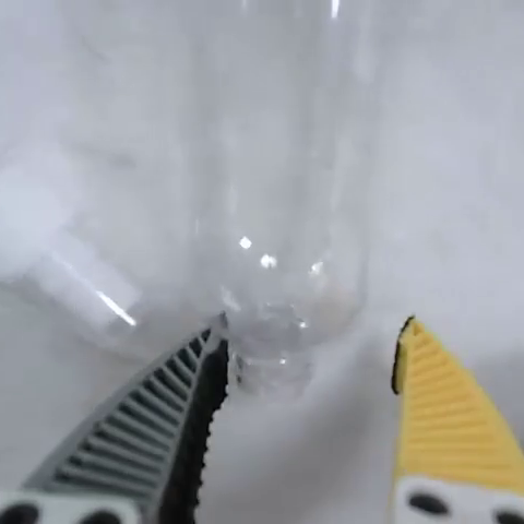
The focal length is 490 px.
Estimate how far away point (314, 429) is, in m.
0.153
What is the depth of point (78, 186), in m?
0.121
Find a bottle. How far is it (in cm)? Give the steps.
Pixel: (287, 93)
Opposite edges: (198, 198), (368, 198)
Span in pixels = 368 - 198 = 170 px
True span: about 4.3 cm
Distance from the camera = focal length * true span / span in pixels = 490 * 4.3 / 170 = 12.4 cm
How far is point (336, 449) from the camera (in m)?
0.157
